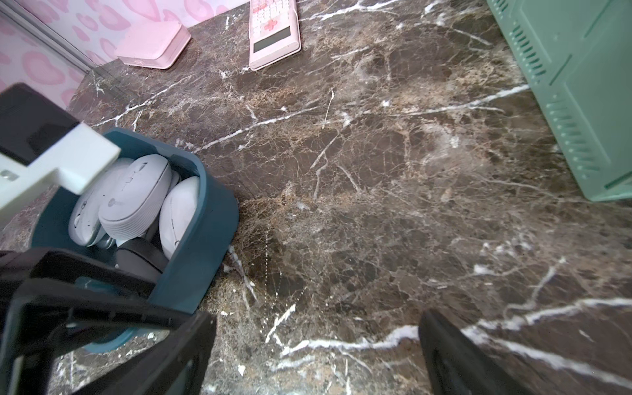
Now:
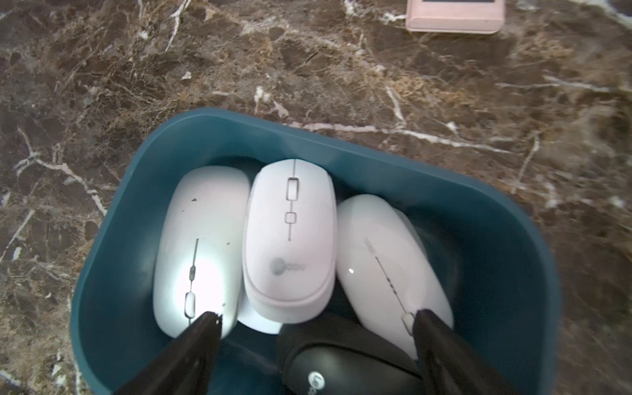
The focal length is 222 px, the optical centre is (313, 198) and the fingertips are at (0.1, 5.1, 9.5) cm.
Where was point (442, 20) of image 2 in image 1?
[265, 57]
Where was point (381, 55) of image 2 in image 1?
[242, 90]
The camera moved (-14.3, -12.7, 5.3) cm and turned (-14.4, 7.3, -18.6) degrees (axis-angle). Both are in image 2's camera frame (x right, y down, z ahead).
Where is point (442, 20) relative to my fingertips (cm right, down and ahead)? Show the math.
Same point in image 1: (265, 57)
Lens distortion: small
With the camera's turn undone = (265, 57) rotated by (14.4, -7.3, 18.6) degrees = (291, -60)
Parallax in x = 291 - 442 = -151 px
Pixels from centre = 291 - 313 = -22 px
Depth = (focal length * move right - pixels from centre * move ahead) / parallax = (222 * (-14.3) - (-22) * 5.3) / (-151) = (-3174.6 - (-116.6)) / (-151) = -3058 / (-151) = 20.3 cm
Right of the camera: about 11.9 cm
Down from the camera: about -15.2 cm
From the fingertips = (right, down, depth) - fingertips = (11.9, -15.2, 20.3) - (0.1, 5.1, 9.5) = (11.8, -20.3, 10.8) cm
Would closing now pinch that exact spot? no
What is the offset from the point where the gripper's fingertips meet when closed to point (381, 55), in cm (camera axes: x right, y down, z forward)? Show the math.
Same point in image 1: (242, 90)
Lens distortion: small
With the camera's turn undone = (242, 90) rotated by (14.4, -7.3, 18.6) degrees = (251, -26)
Parallax in x = 251 - 381 = -130 px
Pixels from centre = 251 - 313 = -62 px
Depth = (focal length * move right - pixels from centre * move ahead) / parallax = (222 * (-14.3) - (-62) * 5.3) / (-130) = (-3174.6 - (-328.6)) / (-130) = -2846 / (-130) = 21.9 cm
Right of the camera: about 6.7 cm
Down from the camera: about -13.2 cm
From the fingertips = (right, down, depth) - fingertips = (6.7, -13.2, 21.9) - (0.1, 5.1, 9.5) = (6.6, -18.3, 12.4) cm
Would closing now pinch that exact spot? no
